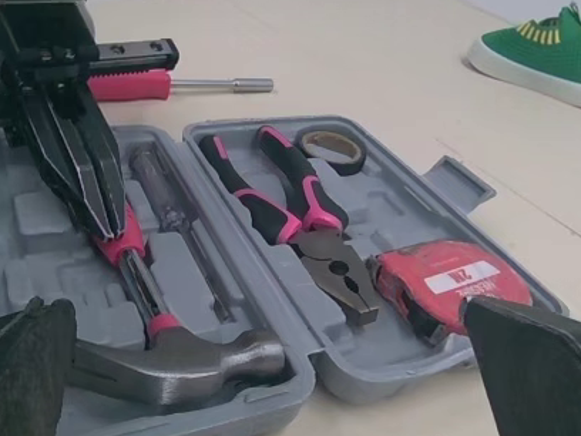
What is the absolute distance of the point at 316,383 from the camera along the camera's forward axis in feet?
0.703

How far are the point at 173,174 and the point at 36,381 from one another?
217 mm

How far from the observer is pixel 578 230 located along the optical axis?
0.368 m

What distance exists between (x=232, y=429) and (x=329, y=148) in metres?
0.220

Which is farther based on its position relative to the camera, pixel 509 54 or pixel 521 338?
pixel 509 54

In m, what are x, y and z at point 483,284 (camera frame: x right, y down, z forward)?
(0.086, 0.030, 0.258)

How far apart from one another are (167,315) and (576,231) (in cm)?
27.6

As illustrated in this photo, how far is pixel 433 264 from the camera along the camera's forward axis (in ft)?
0.865

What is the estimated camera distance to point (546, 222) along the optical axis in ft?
1.200

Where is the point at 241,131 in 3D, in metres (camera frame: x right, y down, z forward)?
(-0.031, -0.052, 0.341)

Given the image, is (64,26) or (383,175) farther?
(383,175)

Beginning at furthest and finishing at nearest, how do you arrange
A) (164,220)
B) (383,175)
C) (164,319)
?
(383,175) > (164,220) > (164,319)

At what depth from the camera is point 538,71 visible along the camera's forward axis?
0.590 m

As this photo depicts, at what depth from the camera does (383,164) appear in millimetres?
353

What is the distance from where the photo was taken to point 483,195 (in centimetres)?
32.4

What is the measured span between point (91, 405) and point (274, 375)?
2.56 inches

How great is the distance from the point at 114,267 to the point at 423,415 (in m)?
0.138

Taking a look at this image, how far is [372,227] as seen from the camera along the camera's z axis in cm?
29.9

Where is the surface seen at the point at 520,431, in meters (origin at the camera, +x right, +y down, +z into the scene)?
(0.034, 0.031, 0.083)

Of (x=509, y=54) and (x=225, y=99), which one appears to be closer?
(x=225, y=99)

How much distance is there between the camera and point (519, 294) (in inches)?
10.10

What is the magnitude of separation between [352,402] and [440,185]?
16.6 cm

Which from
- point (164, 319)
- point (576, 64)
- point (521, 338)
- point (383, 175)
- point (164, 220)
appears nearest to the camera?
point (521, 338)
